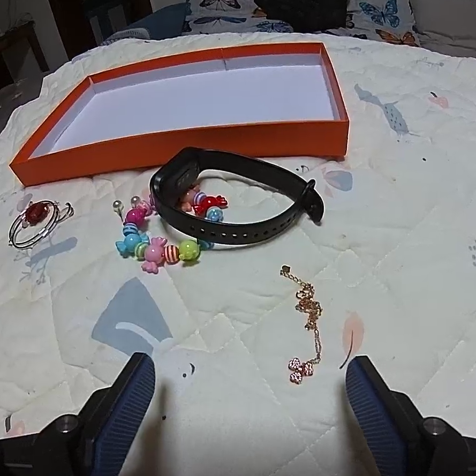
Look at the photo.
Prompt: After a horizontal mirror of the image, is the red charm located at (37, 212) found to the right or left of the black wristband?
Response: Right.

Prompt: Reading the scene left to right like a line of text, which comes first, the red charm or the black wristband?
Response: The red charm.

